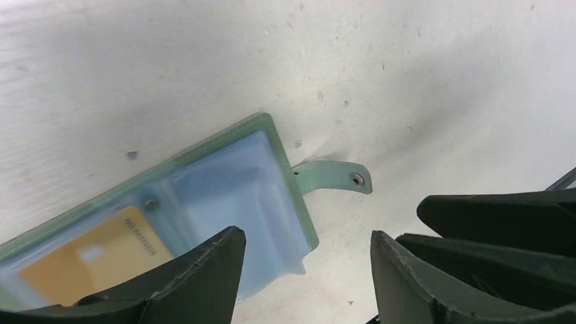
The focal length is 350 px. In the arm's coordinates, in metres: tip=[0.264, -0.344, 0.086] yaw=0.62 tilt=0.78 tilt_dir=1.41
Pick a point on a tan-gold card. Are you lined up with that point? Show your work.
Tan-gold card: at (119, 249)
Going straight down, the gripper lands at: (241, 190)
Gap right in the picture ≈ -0.067 m
Gap up in the picture ≈ -0.018 m
Picture right, in the arm's axes = (cos(yaw), sin(yaw)) = (cos(0.62), sin(0.62)) = (0.814, 0.581)
Picture up, in the arm's axes = (-sin(yaw), cos(yaw)) = (-0.581, 0.814)
Move = gap right · picture right + gap up · picture up = -0.067 · (0.814, 0.581) + (-0.018) · (-0.581, 0.814) = (-0.044, -0.054) m
Target = tip + move = (0.264, -0.344) + (-0.044, -0.054) = (0.220, -0.398) m
Length of the move = √((-0.044)² + (-0.054)²) = 0.070 m
Lined up (within 0.02 m)? 0.070 ≥ 0.02, so no
